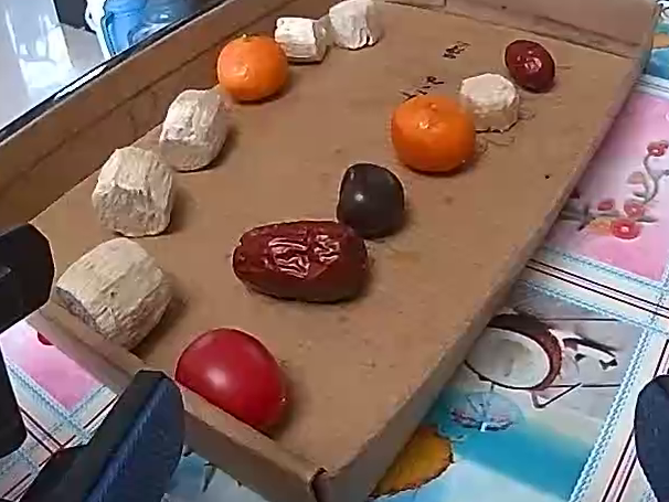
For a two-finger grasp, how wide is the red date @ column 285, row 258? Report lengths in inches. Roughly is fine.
Probably around 1 in.
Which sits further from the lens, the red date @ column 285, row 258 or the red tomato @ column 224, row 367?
Probably the red date.
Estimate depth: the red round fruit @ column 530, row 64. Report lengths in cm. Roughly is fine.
32 cm or so.
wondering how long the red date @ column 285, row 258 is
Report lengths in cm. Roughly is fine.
Estimated 5 cm.
